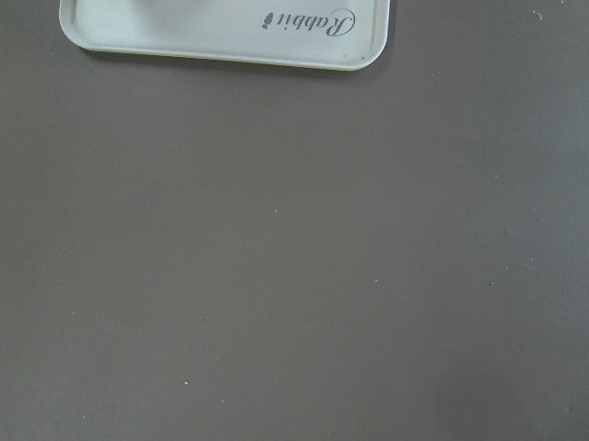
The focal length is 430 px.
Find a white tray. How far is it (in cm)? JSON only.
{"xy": [324, 34], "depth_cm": 40.7}
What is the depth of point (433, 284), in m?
0.403
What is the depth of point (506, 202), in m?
0.405
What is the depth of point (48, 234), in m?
0.407
